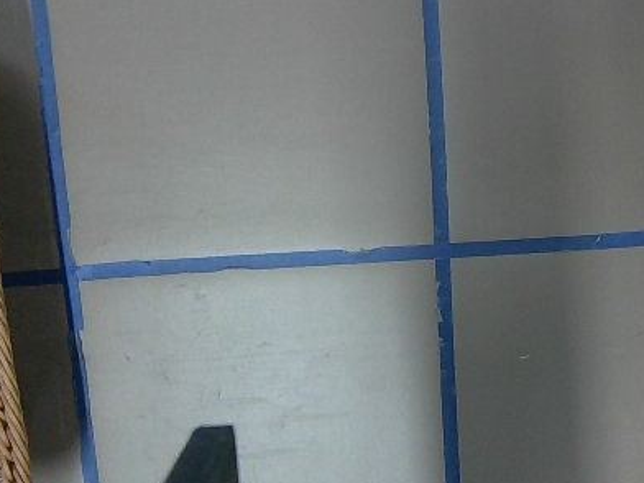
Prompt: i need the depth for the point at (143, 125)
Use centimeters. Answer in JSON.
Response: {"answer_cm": 49.8}

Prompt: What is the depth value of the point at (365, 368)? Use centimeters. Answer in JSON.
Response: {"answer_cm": 50.1}

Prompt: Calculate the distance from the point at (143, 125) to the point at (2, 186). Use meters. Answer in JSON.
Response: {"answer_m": 0.097}

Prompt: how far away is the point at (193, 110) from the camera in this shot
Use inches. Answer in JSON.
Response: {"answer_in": 19.4}

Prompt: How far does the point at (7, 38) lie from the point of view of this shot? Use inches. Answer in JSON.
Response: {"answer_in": 19.7}

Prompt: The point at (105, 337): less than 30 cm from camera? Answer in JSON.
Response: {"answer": false}

